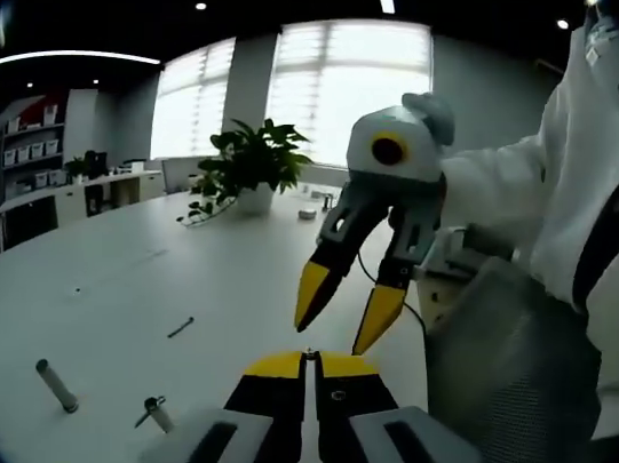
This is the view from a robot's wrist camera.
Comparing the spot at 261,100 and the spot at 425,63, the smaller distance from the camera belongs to the spot at 425,63.
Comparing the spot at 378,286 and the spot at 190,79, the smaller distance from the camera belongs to the spot at 378,286.
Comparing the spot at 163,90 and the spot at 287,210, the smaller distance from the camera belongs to the spot at 287,210.
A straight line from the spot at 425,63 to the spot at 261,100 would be 1.87 m long.
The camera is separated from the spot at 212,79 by 2.74 m.
